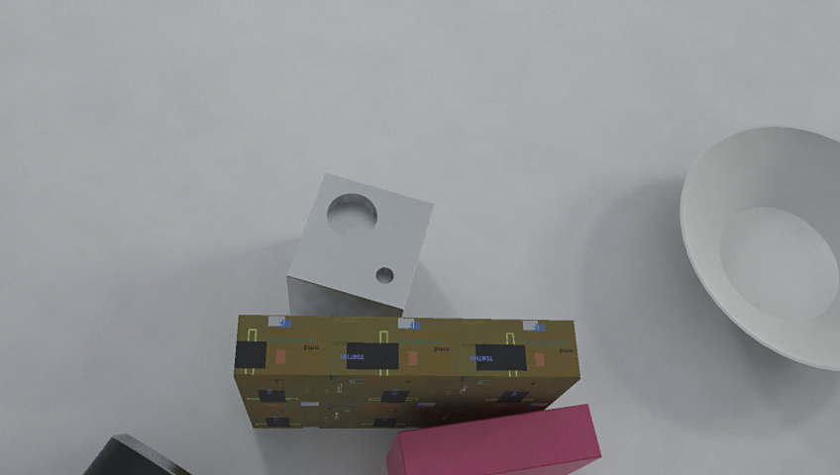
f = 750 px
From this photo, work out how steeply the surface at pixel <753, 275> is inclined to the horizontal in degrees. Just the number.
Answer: 0
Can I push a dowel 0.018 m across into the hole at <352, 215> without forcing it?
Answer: Yes.
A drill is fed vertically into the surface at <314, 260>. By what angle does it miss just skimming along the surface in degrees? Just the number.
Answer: 90
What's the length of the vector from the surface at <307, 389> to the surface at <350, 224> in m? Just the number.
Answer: 0.109
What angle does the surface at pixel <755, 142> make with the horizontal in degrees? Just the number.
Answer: 45
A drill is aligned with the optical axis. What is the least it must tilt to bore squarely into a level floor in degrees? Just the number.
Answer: 27
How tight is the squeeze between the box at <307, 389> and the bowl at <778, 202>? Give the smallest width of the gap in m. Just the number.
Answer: 0.122
